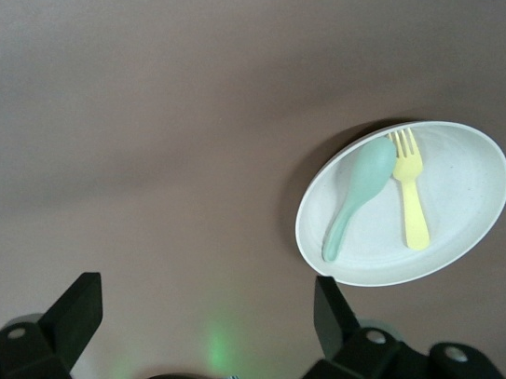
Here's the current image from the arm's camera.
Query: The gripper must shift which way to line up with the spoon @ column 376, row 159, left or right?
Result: The spoon @ column 376, row 159 lies to the gripper's right.
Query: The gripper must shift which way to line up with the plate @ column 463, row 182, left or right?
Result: The plate @ column 463, row 182 lies to the gripper's right.
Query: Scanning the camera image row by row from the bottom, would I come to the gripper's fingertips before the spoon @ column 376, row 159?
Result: Yes.
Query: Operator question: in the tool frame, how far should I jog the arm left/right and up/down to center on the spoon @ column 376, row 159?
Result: The alignment correction needed for the spoon @ column 376, row 159 in gripper coordinates is 13.4 centimeters right and 4.9 centimeters up.
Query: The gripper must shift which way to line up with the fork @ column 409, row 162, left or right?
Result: The fork @ column 409, row 162 lies to the gripper's right.
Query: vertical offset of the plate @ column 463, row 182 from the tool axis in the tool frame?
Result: The up/down offset of the plate @ column 463, row 182 from the tool axis, in the tool frame, is 2.3 centimeters up.
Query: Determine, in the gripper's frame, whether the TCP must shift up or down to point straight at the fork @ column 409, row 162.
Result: In the tool frame, the vertical direction toward the fork @ column 409, row 162 is up.
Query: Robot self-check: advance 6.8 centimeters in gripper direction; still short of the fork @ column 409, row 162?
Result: yes
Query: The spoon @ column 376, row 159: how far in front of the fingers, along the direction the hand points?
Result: The along-axis distance from the fingertips to the spoon @ column 376, row 159 works out to 15.0 centimeters.
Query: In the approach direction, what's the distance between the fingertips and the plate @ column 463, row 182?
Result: Ignoring sideways offset, the plate @ column 463, row 182 is ahead of the fingertips along the tool axis by 18.6 centimeters.
